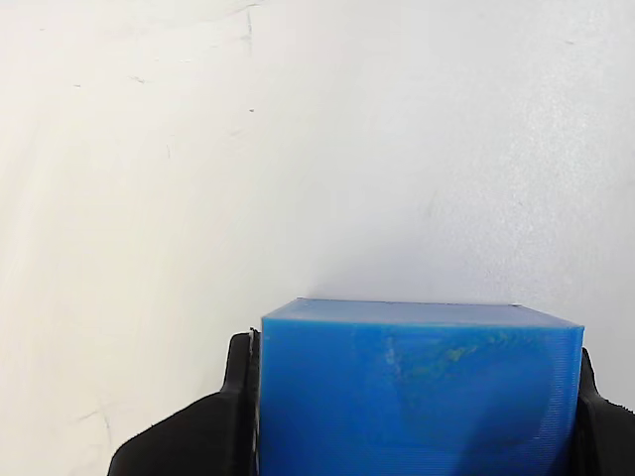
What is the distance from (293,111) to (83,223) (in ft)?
0.19

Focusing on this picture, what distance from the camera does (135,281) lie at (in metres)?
0.16

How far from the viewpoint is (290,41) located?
0.518 feet

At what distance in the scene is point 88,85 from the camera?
16.0 cm

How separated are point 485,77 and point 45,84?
0.370ft

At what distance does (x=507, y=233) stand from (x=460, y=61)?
42 mm

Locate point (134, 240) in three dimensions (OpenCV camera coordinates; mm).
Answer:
(-49, 0, 159)

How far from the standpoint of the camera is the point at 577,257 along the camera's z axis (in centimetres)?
15.4

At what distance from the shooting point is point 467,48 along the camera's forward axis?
0.16 m

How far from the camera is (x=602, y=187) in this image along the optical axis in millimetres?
154

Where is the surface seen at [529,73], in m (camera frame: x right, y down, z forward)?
(0.047, -0.040, 0.155)

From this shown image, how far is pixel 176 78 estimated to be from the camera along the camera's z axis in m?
0.16

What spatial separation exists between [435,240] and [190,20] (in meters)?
0.08

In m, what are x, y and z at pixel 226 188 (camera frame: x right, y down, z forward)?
(-0.025, -0.012, 0.158)

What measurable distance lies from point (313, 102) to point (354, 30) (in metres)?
0.02

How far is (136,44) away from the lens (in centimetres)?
16.0

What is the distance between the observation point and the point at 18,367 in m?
0.16

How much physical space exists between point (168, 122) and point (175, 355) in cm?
5.6
